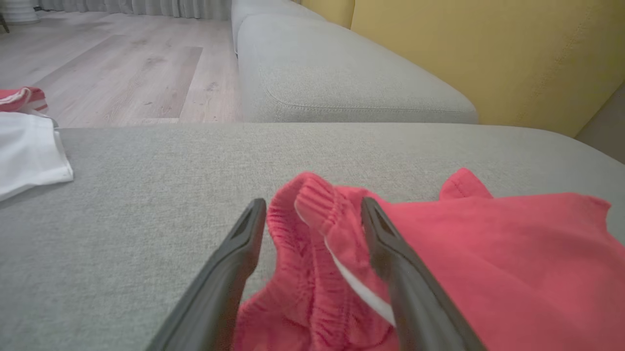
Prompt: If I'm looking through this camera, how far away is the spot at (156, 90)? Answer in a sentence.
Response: Its depth is about 116.7 centimeters.

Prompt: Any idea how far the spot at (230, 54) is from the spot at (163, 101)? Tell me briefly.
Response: 91.6 centimeters

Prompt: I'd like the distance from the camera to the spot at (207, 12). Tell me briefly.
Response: Estimated at 276.2 centimeters.

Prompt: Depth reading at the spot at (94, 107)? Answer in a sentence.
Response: It's 98.0 centimeters away.

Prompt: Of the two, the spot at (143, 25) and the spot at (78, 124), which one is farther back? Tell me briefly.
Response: The spot at (143, 25).

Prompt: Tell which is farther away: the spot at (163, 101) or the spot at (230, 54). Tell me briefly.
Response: Farther: the spot at (230, 54)

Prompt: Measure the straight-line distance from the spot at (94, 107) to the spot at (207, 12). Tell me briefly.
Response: 251.1 centimeters or so.

